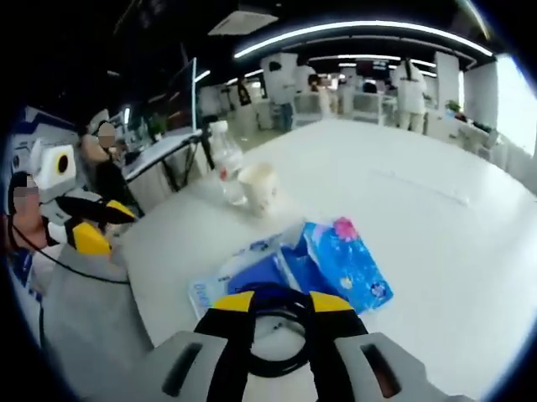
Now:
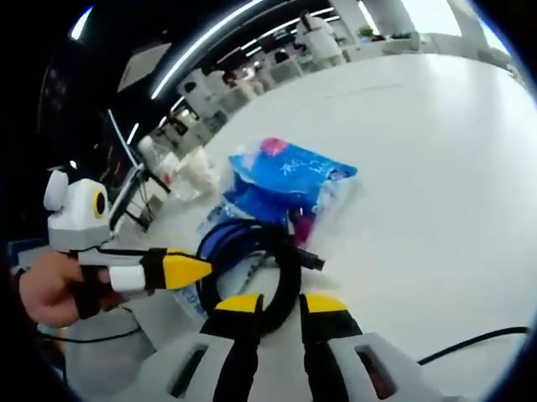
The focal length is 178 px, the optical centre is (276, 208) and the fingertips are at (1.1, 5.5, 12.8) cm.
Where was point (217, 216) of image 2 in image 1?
[261, 252]
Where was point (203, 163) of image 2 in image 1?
[268, 188]
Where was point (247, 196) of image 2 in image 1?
[302, 264]
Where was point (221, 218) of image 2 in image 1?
[265, 259]
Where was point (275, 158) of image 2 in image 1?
[340, 242]
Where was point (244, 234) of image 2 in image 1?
[285, 297]
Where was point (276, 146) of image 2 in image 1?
[347, 233]
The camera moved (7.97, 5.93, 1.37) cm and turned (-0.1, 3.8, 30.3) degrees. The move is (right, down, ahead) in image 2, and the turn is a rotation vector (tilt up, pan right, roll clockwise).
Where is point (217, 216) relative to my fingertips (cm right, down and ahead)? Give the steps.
Match in image 1: (261, 252)
Lens distortion: small
Without the rotation = (261, 252) rotated by (0.1, -3.8, -30.3) degrees = (274, 256)
Shift in x = 274 − 217 = 57 px
Pixels from centre = 274 − 276 = -2 px
Depth = (focal length × move right − pixels from centre × move ahead) ÷ shift = (178 × 7.97 − (-2) × 1.37) ÷ 57 = (1418.66 − (-2.74)) ÷ 57 = 1421.4 ÷ 57 = 24.9 cm
Right of the camera ≈ -8.6 cm
Down from the camera ≈ 1.1 cm
Offset = (right, down, depth) − fingertips = (-8.6, 1.1, 24.9) − (1.1, 5.5, 12.8) = (-9.7, -4.4, 12.1) cm
Would closing now pinch that exact spot? no
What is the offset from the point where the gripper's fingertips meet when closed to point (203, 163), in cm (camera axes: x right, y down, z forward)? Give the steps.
Match in image 1: (268, 188)
Lens distortion: too large to triangulate
Depth ≈ 28.5 cm
Right of the camera ≈ -12.8 cm
Down from the camera ≈ -7.9 cm
Offset = (right, down, depth) − fingertips = (-12.8, -7.9, 28.5) − (1.1, 5.5, 12.8) = (-13.9, -13.4, 15.7) cm
Would closing now pinch that exact spot? no
